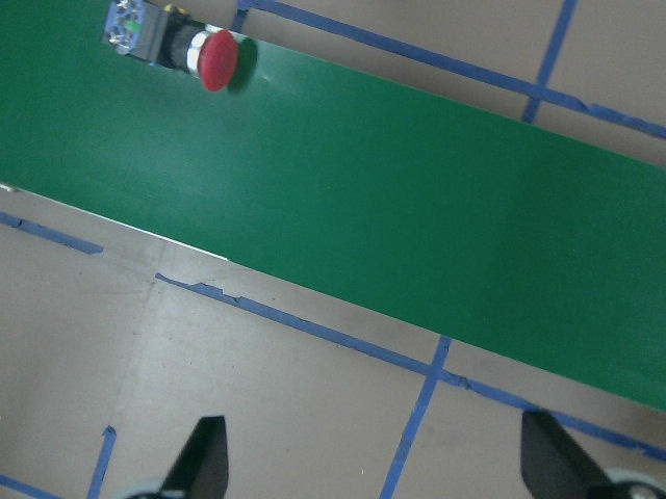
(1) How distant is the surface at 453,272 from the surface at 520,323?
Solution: 57 millimetres
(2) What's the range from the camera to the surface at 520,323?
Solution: 322 millimetres
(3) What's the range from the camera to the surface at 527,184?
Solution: 314 millimetres
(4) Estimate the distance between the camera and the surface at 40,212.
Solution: 417 millimetres
